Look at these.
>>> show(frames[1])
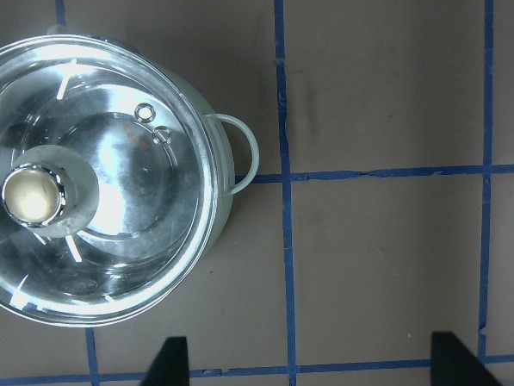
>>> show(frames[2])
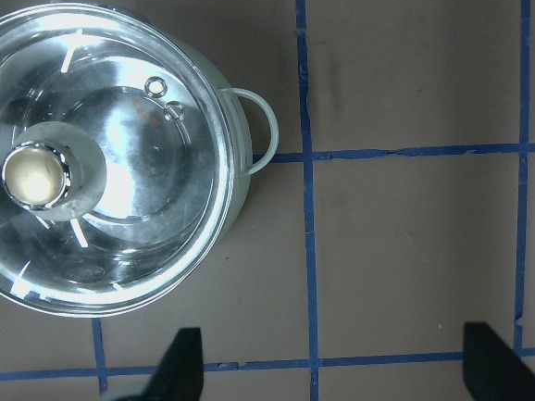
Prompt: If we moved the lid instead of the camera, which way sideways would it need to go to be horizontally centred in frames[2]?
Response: right

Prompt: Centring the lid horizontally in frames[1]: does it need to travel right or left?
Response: right

